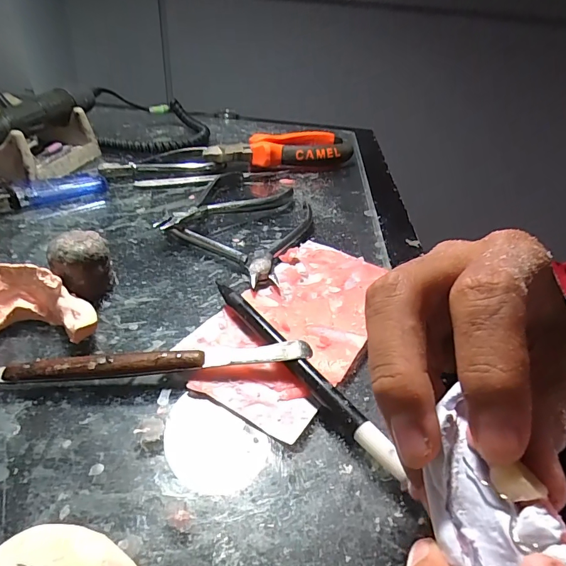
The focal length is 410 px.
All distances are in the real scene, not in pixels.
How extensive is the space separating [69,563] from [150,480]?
4.7cm

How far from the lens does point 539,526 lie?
8.6cm

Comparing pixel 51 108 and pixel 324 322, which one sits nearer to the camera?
pixel 324 322

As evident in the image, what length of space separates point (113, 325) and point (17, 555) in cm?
11.8

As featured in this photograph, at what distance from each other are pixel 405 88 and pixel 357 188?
0.453m

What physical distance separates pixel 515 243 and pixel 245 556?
0.440 ft

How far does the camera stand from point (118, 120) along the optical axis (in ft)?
1.739

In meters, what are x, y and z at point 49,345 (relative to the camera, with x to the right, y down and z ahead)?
(-0.114, 0.031, 0.200)

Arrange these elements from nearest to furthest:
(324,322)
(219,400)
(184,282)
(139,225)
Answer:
(219,400)
(324,322)
(184,282)
(139,225)

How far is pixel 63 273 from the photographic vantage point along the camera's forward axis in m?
0.214

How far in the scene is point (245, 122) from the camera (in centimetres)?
53.0

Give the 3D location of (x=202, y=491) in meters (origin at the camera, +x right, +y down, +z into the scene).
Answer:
(-0.029, 0.076, 0.149)

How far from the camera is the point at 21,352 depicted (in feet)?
0.639

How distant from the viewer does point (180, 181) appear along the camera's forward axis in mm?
359

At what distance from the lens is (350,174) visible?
41.6 centimetres

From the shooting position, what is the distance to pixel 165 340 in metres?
0.208

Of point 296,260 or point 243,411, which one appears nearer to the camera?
point 243,411

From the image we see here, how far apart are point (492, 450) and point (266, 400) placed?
0.333 ft

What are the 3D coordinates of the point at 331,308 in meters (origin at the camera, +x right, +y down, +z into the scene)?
(0.028, 0.014, 0.231)

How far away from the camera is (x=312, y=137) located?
1.442 feet

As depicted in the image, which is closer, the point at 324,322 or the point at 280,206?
the point at 324,322

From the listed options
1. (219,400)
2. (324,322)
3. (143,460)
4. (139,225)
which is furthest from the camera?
(139,225)

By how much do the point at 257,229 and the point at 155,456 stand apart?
0.602ft
